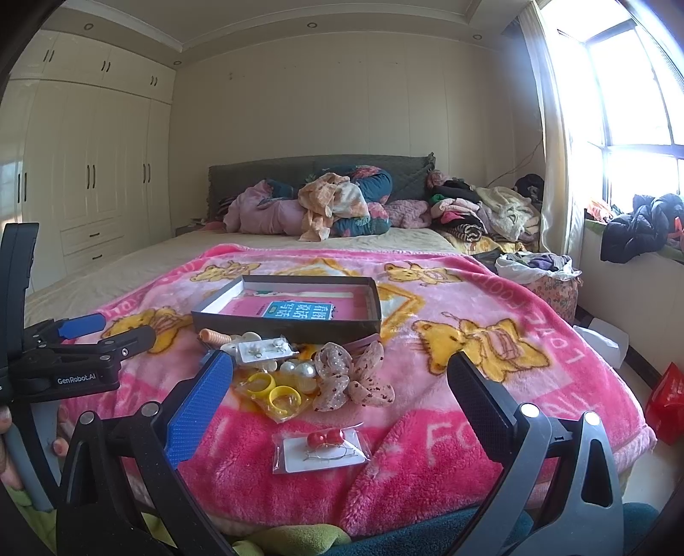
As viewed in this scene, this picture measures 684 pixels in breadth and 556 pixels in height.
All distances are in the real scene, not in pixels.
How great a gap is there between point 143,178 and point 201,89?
1.252 meters

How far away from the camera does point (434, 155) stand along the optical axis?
2219 millimetres

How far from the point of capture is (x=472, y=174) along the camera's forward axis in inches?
87.42

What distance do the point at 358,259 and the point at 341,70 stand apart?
2.367 metres

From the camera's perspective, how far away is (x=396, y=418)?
239 millimetres

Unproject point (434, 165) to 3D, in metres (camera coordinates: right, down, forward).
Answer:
(0.824, -1.000, 2.031)

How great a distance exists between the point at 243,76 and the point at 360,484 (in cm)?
328.2

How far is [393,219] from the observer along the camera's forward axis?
5.980 ft

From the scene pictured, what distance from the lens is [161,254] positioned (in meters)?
1.153

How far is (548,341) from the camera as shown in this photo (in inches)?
12.74

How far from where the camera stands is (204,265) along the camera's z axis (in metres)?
0.815

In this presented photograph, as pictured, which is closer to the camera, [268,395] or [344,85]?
[268,395]

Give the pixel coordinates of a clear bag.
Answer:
(274,391)

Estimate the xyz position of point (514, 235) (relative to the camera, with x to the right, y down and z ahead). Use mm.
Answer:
(1195, -304, 1485)

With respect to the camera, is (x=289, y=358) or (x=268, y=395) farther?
(x=289, y=358)

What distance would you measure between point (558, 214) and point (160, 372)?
83.35 inches

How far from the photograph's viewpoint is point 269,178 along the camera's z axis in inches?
87.76

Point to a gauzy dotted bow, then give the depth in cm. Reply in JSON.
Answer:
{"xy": [353, 379], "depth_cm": 28.1}

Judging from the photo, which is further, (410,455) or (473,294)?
(473,294)
